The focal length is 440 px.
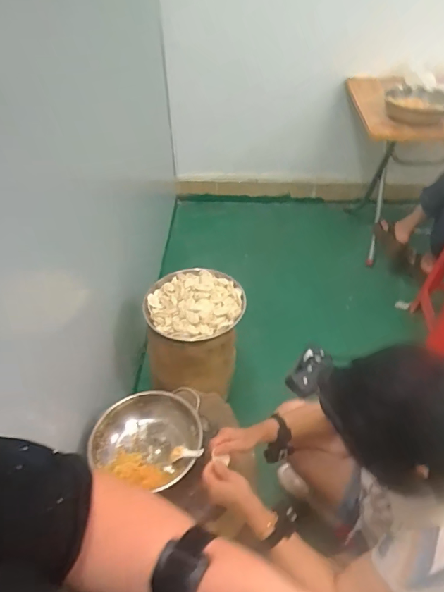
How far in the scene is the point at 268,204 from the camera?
7.860 feet

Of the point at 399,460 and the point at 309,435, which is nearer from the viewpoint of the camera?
the point at 399,460

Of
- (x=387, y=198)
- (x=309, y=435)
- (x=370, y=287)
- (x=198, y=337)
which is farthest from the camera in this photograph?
(x=387, y=198)

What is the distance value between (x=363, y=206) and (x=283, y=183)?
465 millimetres

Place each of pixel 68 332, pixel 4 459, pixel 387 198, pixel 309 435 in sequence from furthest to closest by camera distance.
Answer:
1. pixel 387 198
2. pixel 68 332
3. pixel 309 435
4. pixel 4 459

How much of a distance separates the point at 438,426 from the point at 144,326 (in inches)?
37.27

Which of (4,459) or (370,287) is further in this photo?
(370,287)

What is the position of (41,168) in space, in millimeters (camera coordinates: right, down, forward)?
(-320, -227, 771)

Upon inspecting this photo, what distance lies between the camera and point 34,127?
656 millimetres

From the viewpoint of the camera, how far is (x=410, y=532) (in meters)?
0.669

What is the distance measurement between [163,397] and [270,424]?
30.9 centimetres

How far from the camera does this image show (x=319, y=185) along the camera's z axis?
8.097ft

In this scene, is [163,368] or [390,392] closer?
[390,392]

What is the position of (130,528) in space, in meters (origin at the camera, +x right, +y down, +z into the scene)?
(-0.070, 0.177, 0.330)

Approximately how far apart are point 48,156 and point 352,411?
2.202ft

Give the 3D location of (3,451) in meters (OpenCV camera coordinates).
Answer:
(-0.163, 0.116, 0.324)

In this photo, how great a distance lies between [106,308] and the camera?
1.342 metres

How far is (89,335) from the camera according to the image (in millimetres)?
1379

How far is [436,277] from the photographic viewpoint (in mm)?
1739

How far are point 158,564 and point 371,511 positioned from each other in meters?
0.647

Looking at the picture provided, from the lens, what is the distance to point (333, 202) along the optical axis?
2.493 m

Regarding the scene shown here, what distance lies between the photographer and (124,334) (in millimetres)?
1373

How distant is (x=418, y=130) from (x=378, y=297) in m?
0.750
